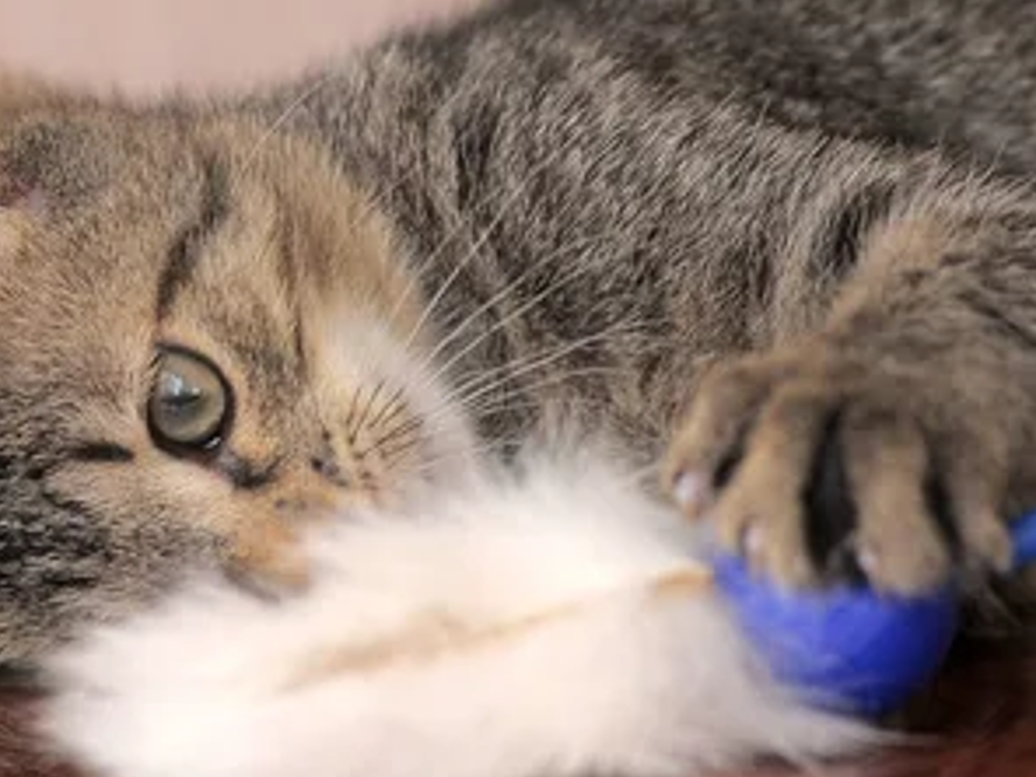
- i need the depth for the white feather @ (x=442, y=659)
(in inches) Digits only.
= 20.2
